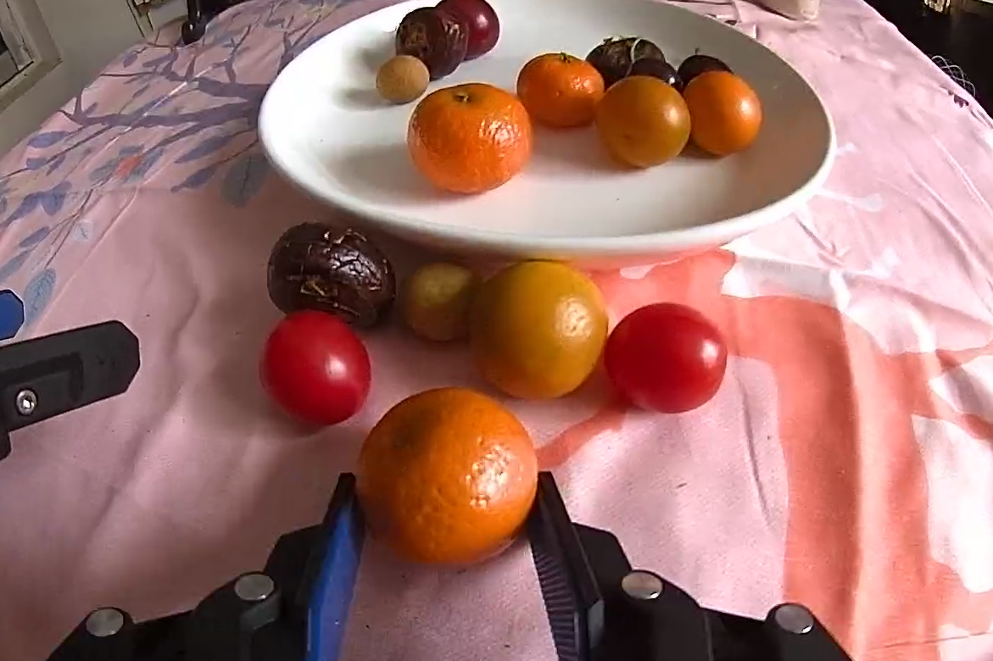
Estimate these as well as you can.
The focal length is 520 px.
Q1. If the yellow-orange citrus gets picked up only if it is not farther from the camera than the smaller tangerine at pixel (560, 88), does the yellow-orange citrus get picked up?
A1. yes

Q2. Placing cropped thumbnails of the smaller tangerine at pixel (560, 88) and the small tan fruit at pixel (403, 80) side by side in their original left-to-right order, which would be at the left end, the smaller tangerine at pixel (560, 88) or the small tan fruit at pixel (403, 80)?
A2. the small tan fruit

Q3. Which edge of the photo, left or right, is the wrinkled dark passion fruit at pixel (331, 274) farther from?
A3. right

Q4. Towing the small tan fruit at pixel (403, 80) and the wrinkled dark passion fruit at pixel (331, 274) away from the lens together, is the small tan fruit at pixel (403, 80) the trailing one?
A4. no

Q5. If the image were mistakenly rotated a full 360 degrees, which side of centre would the wrinkled dark passion fruit at pixel (331, 274) land on, left or right?
A5. left

Q6. Would the small tan fruit at pixel (403, 80) have a smaller row number than the wrinkled dark passion fruit at pixel (331, 274) in an image array where row 0 is the top?
A6. yes

